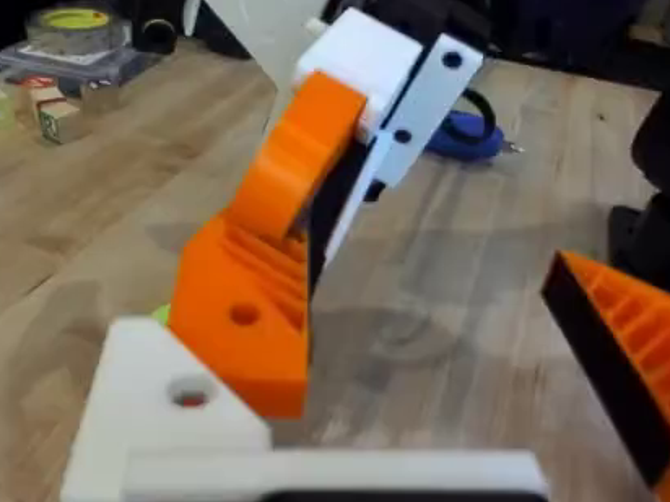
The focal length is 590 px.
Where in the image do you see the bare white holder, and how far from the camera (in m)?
(153, 421), 0.130 m

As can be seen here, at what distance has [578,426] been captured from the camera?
37.4cm

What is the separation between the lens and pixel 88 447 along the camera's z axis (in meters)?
0.123

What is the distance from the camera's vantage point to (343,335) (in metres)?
0.406

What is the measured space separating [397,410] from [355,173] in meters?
0.165

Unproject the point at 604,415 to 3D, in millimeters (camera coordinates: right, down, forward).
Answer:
(164, 101, 384)

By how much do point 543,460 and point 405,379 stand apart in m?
0.088

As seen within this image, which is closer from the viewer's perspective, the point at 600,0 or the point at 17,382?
the point at 600,0

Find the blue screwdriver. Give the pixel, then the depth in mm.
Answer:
(465,135), 615 mm

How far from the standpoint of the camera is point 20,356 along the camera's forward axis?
349mm

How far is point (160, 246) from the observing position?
456 mm

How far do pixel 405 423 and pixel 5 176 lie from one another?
0.406 metres

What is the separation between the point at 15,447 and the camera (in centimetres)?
30.1

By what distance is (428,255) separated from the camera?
0.493 metres

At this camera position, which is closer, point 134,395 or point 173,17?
point 134,395

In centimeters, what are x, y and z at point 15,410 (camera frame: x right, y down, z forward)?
(-18.1, 9.0, 31.9)

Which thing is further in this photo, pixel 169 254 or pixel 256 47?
pixel 169 254

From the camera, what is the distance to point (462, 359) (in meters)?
0.405

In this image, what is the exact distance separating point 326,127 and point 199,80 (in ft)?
2.042
